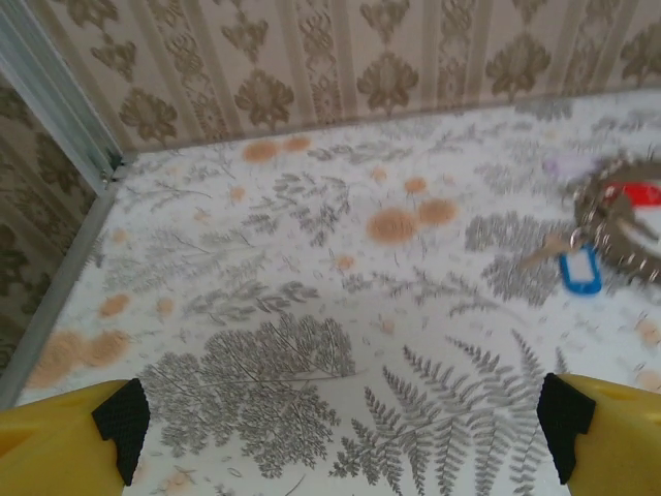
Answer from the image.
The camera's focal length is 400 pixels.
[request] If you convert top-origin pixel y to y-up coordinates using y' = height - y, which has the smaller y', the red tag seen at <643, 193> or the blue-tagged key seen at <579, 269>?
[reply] the blue-tagged key
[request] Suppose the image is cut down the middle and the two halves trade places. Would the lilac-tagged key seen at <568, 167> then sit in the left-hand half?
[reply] yes
